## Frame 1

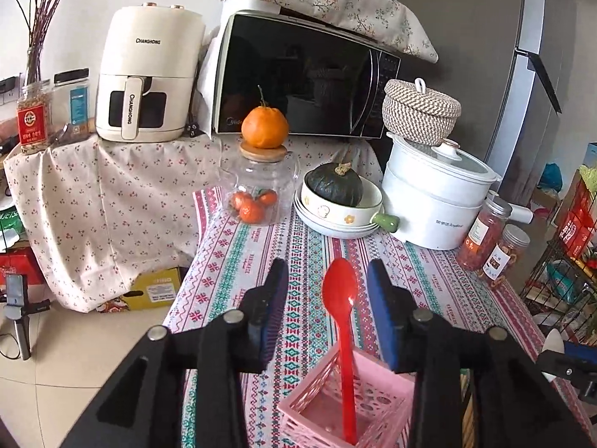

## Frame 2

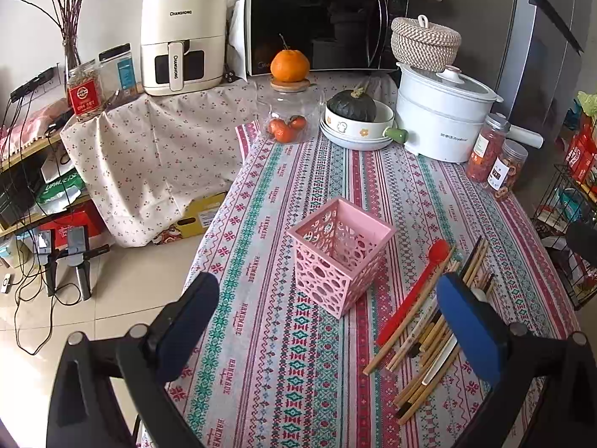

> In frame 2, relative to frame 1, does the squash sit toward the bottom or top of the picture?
top
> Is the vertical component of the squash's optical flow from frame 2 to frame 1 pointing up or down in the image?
down
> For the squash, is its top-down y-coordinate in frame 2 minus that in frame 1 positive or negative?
negative
